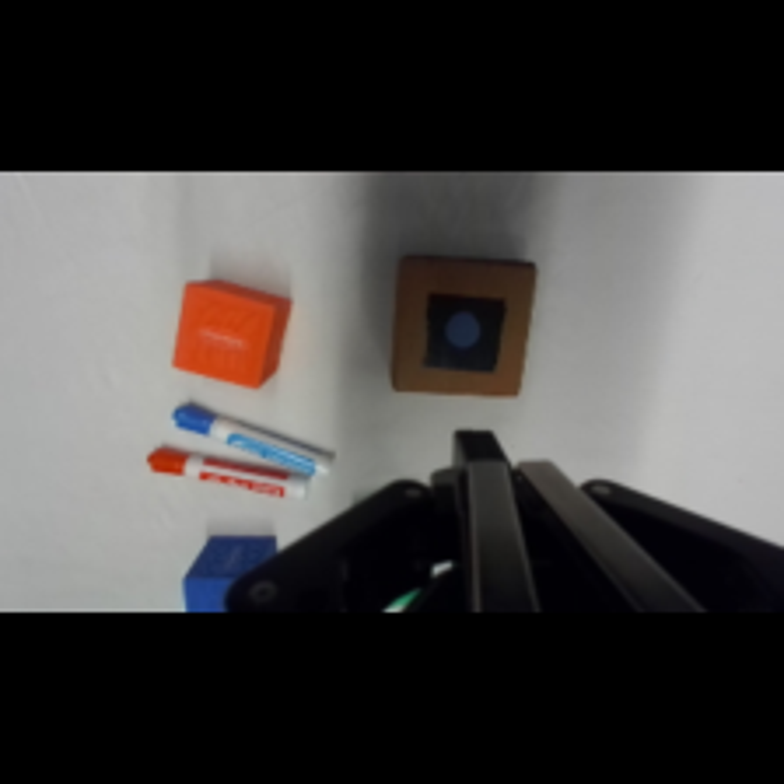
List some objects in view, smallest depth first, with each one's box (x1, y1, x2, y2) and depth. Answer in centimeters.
1. orange cube: [175, 280, 290, 388]; 26.6 cm
2. brown wooden block: [392, 256, 536, 396]; 27.9 cm
3. blue marker: [175, 406, 336, 476]; 32.6 cm
4. red marker: [147, 448, 308, 497]; 33.5 cm
5. blue cube: [182, 536, 276, 612]; 33.7 cm

